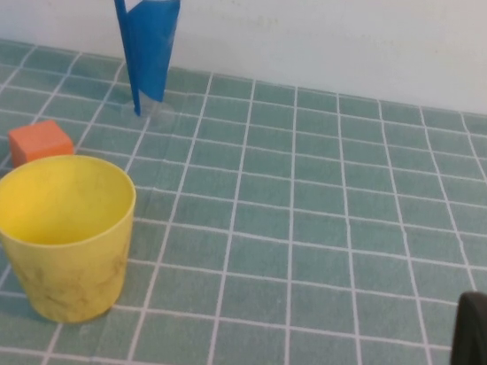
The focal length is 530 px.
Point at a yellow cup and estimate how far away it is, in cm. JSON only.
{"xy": [66, 234], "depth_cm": 31.7}
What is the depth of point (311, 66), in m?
0.519
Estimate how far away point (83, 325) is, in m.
0.301
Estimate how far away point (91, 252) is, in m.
0.262
